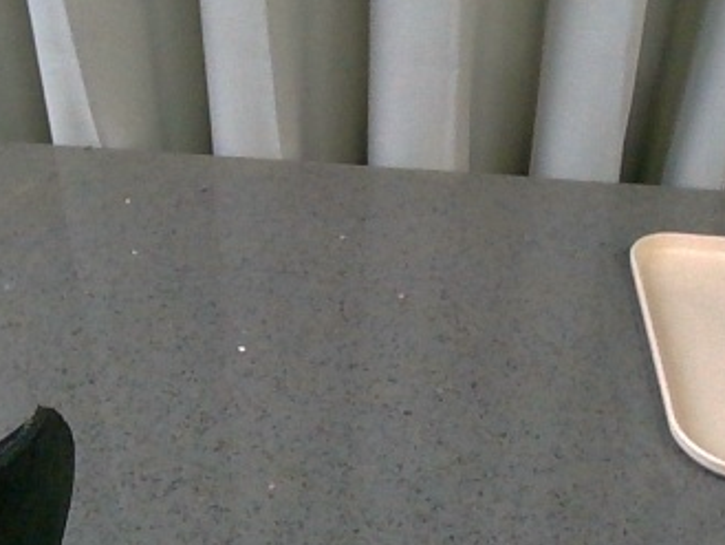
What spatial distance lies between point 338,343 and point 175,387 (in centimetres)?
9.6

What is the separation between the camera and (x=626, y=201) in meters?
0.670

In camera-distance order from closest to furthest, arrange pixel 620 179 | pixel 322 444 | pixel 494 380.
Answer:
pixel 322 444
pixel 494 380
pixel 620 179

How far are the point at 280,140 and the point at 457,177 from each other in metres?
0.144

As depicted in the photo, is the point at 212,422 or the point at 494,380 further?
the point at 494,380

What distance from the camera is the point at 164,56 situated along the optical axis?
708mm

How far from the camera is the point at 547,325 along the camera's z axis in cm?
53.0

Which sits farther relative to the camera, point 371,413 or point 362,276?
point 362,276

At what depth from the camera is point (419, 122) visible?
68.7 centimetres

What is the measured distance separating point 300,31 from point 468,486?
0.391 meters

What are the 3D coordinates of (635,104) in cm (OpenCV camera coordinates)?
(21.2, -13.0, 68.5)

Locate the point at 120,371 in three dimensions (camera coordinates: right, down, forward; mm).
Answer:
(-134, 55, 483)

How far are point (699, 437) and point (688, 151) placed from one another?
0.305m

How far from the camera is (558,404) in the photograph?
46.9cm

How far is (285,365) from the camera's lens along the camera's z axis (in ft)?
1.616

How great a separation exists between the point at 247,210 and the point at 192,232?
0.158 feet

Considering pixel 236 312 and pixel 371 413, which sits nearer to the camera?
pixel 371 413

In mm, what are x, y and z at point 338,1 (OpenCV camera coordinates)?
(-19, -206, 666)

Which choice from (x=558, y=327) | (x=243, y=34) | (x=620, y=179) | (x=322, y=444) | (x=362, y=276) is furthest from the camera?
(x=620, y=179)

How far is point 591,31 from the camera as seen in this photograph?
2.048 feet

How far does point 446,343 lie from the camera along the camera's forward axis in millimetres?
512

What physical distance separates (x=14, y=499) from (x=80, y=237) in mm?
552

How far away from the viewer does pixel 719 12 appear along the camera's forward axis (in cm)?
61.6
